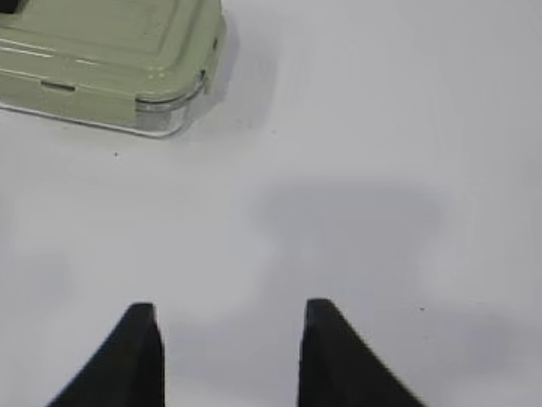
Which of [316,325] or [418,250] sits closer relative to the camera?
[316,325]

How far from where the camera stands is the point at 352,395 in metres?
0.090

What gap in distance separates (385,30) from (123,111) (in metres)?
0.202

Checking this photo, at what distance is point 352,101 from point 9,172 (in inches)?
8.51

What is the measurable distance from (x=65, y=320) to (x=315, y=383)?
0.942ft

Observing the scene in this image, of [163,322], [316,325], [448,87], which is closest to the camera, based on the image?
[316,325]

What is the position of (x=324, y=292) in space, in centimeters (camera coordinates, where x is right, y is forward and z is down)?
(2.8, 39.1, 4.7)

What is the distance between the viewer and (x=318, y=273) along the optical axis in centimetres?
39.8

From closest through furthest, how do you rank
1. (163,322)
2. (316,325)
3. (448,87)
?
(316,325) < (163,322) < (448,87)

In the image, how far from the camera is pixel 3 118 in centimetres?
43.7

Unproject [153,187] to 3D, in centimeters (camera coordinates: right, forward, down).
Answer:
(-6.8, 41.9, -0.9)

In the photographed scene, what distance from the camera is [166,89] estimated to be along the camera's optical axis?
1.329 feet

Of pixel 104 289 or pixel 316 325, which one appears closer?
pixel 316 325

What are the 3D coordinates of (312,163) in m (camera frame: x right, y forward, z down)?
(0.025, 0.441, -0.024)

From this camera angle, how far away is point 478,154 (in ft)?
1.503

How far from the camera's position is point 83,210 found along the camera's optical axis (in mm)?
405

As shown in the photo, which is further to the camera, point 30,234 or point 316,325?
point 30,234

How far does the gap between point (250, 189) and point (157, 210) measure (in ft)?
0.182

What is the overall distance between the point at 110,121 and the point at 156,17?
6.7 cm

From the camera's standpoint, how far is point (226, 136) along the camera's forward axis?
1.466 feet

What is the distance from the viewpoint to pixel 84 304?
0.373 metres

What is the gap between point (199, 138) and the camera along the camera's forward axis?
444mm

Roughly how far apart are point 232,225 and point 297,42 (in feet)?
0.515
